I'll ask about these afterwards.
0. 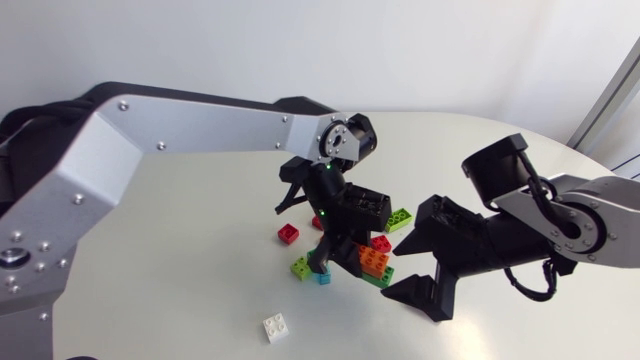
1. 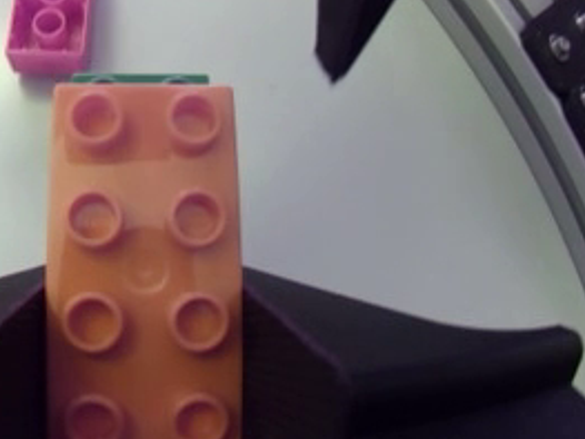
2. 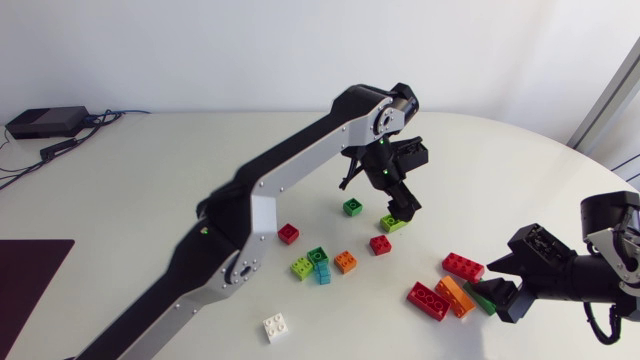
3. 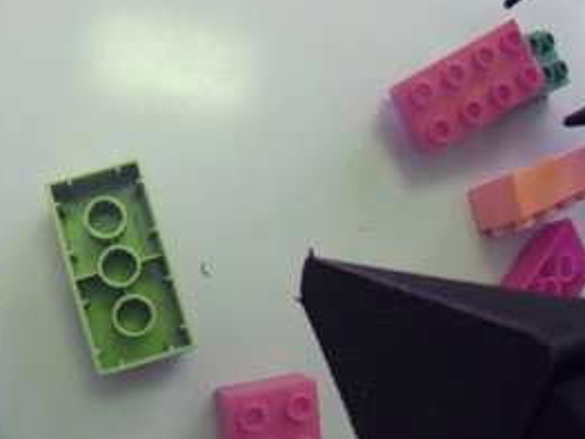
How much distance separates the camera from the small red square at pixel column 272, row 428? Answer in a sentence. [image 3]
I'd say 158 mm.
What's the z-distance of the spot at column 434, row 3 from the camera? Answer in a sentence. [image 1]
It's 252 mm away.
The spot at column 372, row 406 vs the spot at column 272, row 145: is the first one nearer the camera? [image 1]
Yes
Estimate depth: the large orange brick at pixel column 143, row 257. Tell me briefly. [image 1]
Approximately 75 mm.
